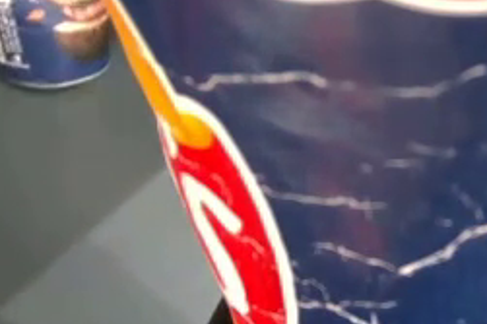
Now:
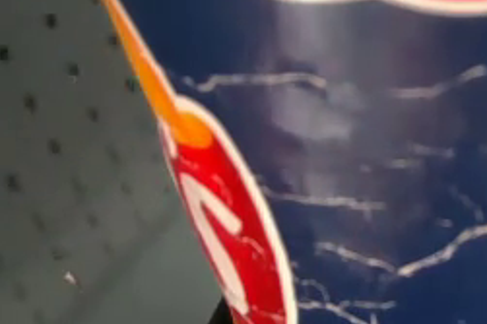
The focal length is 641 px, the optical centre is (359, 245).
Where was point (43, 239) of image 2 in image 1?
out of view
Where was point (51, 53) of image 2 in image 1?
out of view
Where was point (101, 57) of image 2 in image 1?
out of view
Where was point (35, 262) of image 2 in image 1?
out of view
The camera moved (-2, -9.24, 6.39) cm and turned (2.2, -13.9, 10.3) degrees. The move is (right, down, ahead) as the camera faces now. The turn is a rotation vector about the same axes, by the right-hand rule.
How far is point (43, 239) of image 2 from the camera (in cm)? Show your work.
Match in image 1: out of view, so can't triangulate
Depth by eye ≈ 29.9 cm
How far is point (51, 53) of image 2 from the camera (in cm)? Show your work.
Match in image 1: out of view, so can't triangulate
Depth by eye ≈ 26.3 cm
